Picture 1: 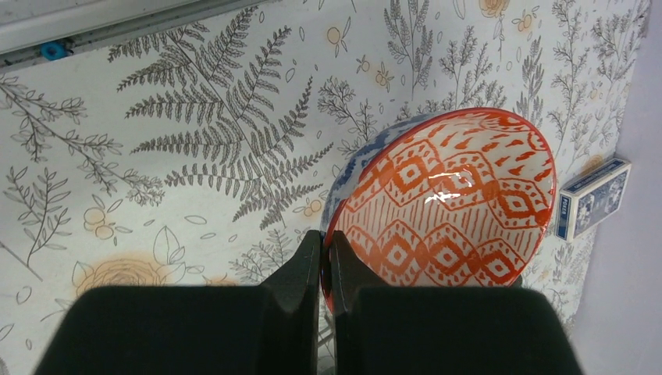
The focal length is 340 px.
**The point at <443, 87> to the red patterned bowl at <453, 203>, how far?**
95 mm.

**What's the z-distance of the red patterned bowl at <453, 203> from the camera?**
187 mm.

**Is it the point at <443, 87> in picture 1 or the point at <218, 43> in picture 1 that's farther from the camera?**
The point at <443, 87> in picture 1.

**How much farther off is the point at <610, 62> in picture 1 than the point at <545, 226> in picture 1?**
144 mm.

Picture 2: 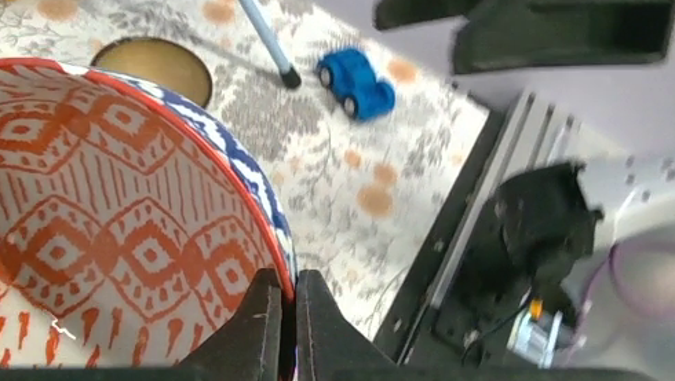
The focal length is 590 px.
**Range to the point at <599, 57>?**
230 mm.

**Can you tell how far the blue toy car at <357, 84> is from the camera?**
672 mm.

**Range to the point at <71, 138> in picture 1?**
155 mm.

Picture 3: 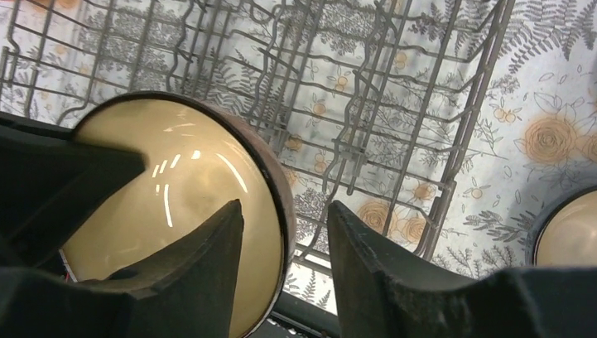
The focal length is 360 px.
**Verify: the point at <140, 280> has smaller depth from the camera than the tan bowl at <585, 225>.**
Yes.

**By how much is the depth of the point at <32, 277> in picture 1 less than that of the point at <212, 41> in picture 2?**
513 mm.

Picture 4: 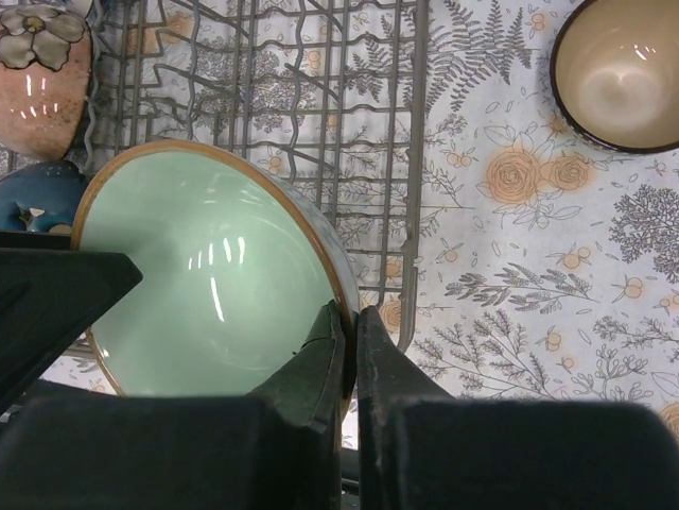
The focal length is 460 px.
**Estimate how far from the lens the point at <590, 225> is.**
337 mm.

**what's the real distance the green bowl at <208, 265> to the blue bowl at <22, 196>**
242 mm.

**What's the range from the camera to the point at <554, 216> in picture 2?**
488 mm.

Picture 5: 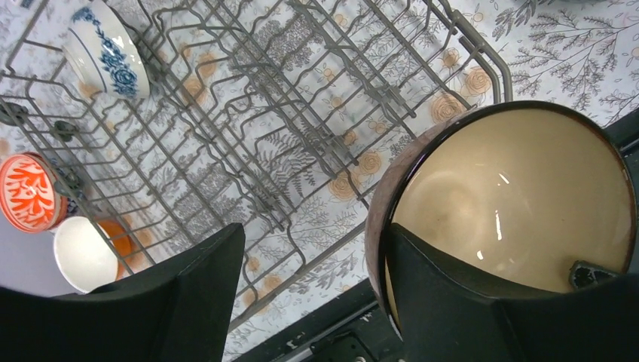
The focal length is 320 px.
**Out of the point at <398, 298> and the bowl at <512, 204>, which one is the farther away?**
The bowl at <512, 204>.

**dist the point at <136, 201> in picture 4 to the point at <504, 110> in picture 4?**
291 mm.

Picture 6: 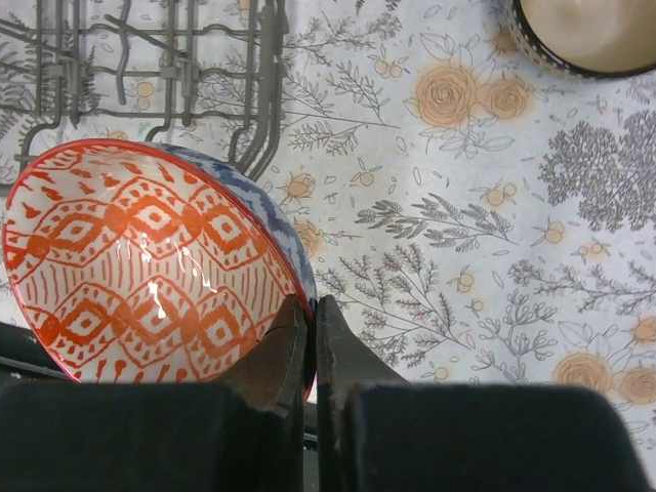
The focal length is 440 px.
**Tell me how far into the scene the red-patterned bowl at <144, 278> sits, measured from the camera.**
183 mm.

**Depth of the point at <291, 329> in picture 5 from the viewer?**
457 mm.

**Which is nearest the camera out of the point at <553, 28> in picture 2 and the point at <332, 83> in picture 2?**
The point at <553, 28> in picture 2.

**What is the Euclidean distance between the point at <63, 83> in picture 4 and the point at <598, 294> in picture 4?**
437 mm.

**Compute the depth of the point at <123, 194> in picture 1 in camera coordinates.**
174 mm.

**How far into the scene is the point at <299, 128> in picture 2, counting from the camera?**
648 mm.

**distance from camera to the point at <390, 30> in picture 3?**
357 mm.

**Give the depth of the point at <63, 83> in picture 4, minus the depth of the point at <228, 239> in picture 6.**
184 mm.

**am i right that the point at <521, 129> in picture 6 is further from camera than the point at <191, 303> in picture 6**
Yes.

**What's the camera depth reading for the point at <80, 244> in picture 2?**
180 mm.

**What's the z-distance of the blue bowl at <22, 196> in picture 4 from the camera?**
345 mm.

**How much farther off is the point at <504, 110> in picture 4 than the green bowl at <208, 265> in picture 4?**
164 mm.

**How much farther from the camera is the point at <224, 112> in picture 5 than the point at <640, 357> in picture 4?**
101 mm.

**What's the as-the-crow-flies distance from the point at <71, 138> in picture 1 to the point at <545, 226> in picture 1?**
231 mm.

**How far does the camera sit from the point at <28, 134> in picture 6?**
322 mm.

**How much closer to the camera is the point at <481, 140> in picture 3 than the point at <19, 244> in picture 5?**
208 mm.

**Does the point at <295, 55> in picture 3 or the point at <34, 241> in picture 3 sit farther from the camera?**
The point at <295, 55> in picture 3.

